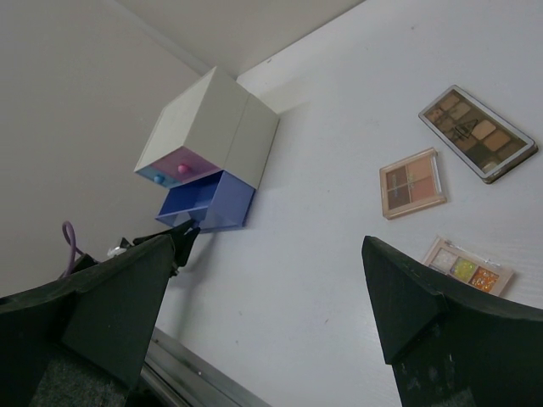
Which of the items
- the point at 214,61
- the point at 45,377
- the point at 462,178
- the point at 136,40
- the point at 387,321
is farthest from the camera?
the point at 214,61

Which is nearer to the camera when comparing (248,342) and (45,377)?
(45,377)

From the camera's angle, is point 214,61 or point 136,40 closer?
point 136,40

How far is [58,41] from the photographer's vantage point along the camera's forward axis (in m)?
0.760

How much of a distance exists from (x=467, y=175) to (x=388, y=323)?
27.5cm

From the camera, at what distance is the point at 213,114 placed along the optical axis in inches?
22.17

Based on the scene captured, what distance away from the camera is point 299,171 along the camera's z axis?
54.5 cm

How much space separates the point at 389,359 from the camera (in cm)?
11.1

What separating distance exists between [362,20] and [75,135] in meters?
0.675

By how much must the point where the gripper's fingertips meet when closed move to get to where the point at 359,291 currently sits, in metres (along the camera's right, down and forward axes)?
(0.094, 0.080, 0.216)

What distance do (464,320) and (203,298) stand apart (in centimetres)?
57.1

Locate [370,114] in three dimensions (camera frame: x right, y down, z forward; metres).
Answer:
(0.132, -0.125, 0.481)

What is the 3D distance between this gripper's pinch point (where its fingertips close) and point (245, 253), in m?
0.414

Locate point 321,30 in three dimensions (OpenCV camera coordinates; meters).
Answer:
(0.092, -0.375, 0.725)

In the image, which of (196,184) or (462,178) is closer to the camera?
(462,178)

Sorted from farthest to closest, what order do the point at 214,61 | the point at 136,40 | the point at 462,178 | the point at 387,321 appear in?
the point at 214,61 → the point at 136,40 → the point at 462,178 → the point at 387,321

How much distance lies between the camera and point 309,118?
0.598 m

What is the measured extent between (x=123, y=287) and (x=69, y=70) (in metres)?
0.865

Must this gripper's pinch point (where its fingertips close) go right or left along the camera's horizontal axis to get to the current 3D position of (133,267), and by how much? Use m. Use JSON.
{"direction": "left", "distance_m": 0.043}

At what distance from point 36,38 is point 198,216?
22.37 inches

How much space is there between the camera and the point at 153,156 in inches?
24.53

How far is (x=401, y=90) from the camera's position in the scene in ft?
1.494

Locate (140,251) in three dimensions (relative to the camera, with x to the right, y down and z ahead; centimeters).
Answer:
(-5.0, 1.8, 12.0)

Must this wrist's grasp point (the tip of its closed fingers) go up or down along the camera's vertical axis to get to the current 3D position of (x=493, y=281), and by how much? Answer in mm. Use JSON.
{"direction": "down", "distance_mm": 47}

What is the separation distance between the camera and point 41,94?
733mm

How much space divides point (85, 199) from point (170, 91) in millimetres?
369

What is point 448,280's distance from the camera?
0.092 m
